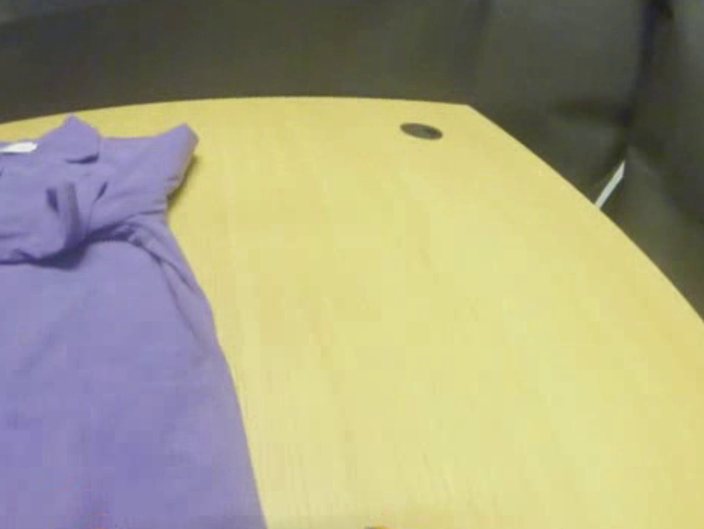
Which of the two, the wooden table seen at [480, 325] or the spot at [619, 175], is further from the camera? the spot at [619, 175]
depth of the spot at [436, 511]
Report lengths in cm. Around 20.6 cm.
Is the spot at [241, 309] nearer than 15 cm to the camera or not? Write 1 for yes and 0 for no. 0
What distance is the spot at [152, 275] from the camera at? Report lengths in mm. 310 mm, roughly.
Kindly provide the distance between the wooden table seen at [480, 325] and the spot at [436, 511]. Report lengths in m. About 0.151 m apart.
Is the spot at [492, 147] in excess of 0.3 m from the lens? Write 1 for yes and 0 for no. 1
